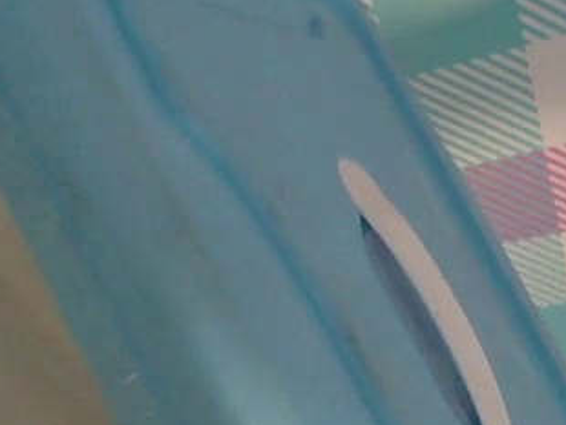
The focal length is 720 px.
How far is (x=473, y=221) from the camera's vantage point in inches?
11.49

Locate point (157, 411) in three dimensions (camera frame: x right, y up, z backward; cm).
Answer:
(-2.1, -3.4, -12.0)

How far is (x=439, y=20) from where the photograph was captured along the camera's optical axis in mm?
478

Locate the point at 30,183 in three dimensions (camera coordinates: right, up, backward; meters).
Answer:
(-0.044, 0.005, -0.127)

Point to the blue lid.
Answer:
(285, 292)

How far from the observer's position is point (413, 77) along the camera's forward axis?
0.51 metres

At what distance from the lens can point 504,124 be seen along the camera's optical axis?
1.714 feet

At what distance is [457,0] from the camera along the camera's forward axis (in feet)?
1.54

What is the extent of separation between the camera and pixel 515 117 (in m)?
0.52

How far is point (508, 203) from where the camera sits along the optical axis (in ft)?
1.86

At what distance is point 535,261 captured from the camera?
1.984ft
